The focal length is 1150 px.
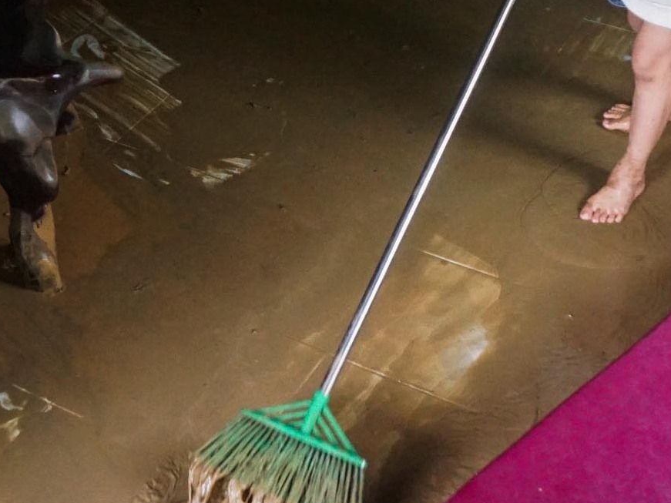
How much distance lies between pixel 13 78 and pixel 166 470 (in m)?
0.77

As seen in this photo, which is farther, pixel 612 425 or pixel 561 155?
pixel 561 155

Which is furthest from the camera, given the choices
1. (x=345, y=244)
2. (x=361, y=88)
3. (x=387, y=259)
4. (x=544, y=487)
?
(x=361, y=88)

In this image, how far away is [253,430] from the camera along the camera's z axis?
200 cm

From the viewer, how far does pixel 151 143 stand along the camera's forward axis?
290 centimetres

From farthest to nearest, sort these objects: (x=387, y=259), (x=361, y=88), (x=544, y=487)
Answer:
(x=361, y=88) → (x=387, y=259) → (x=544, y=487)

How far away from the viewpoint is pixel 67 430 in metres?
2.21

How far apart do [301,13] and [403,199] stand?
93 cm

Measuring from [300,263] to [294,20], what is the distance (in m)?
1.07

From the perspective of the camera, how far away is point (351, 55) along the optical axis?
127 inches

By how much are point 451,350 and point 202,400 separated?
505mm

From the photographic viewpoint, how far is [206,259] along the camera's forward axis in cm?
256

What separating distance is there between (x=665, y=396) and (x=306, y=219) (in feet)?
3.55

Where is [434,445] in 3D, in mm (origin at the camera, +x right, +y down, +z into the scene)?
(186, 359, 2182)

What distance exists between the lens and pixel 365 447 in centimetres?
218

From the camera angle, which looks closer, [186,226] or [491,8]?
[186,226]

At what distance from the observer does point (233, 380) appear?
2.29m

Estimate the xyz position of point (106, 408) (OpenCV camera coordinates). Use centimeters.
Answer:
(-43, 29, 225)

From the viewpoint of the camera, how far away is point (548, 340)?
93.8 inches

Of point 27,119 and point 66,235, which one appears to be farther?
point 66,235

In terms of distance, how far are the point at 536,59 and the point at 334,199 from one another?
2.85ft

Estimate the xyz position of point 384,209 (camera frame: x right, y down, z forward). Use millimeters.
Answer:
(114, -100, 2688)

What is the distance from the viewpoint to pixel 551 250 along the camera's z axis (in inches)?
102
